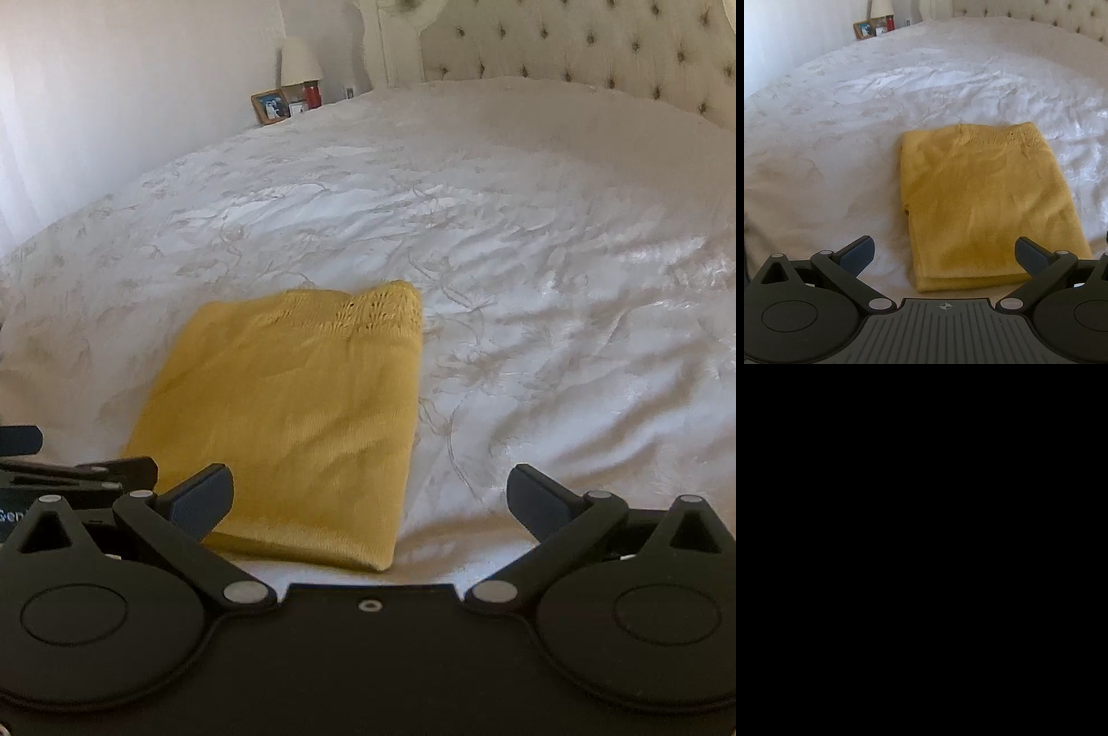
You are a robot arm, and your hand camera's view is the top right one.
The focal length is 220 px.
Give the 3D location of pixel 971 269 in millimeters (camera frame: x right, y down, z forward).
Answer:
(39, 76, 183)

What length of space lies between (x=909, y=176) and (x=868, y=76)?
0.45 meters

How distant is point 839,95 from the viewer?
1.640 ft

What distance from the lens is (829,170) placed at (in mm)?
311

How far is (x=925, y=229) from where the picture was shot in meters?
0.21

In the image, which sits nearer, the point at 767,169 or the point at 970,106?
the point at 767,169

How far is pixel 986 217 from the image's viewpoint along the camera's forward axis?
21.6 cm

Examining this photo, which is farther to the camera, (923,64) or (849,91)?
(923,64)

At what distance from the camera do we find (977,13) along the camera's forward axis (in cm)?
117.0

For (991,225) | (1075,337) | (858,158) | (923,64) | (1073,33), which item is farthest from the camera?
(1073,33)

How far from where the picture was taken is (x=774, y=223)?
24.4cm

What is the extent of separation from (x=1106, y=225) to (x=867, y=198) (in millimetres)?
302

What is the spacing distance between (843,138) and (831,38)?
156.9 centimetres

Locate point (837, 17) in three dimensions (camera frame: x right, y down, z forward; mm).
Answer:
(-726, -1284, 1296)

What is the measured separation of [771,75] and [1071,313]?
168.9 centimetres

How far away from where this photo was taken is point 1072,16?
0.83 m

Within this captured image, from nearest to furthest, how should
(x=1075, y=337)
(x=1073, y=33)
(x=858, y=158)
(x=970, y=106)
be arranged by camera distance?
(x=1075, y=337) < (x=858, y=158) < (x=970, y=106) < (x=1073, y=33)

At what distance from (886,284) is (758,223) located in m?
0.21

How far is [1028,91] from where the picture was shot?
1.540ft

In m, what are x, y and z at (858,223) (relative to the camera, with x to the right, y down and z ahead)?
(-0.077, 0.046, 0.244)

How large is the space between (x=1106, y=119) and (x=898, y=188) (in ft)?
1.60

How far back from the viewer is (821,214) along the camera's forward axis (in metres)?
0.26

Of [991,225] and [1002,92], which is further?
[1002,92]
